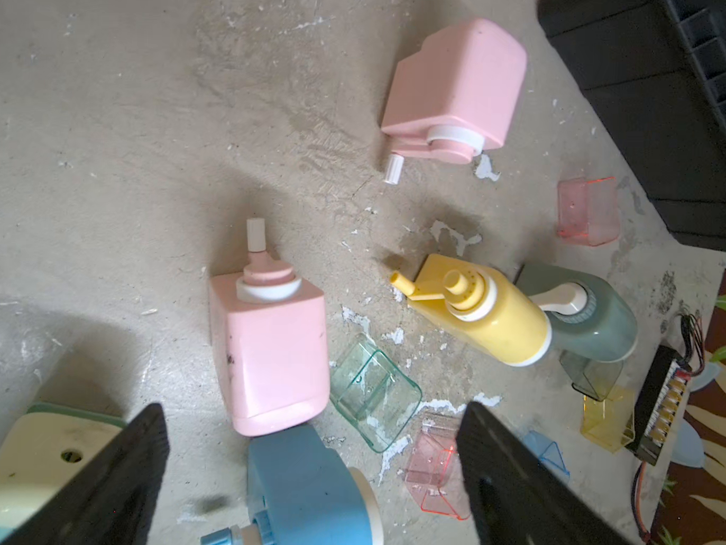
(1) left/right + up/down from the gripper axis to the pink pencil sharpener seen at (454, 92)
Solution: right: 80 millimeters, up: 57 millimeters
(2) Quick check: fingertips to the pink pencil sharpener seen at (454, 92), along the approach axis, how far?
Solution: 157 millimeters
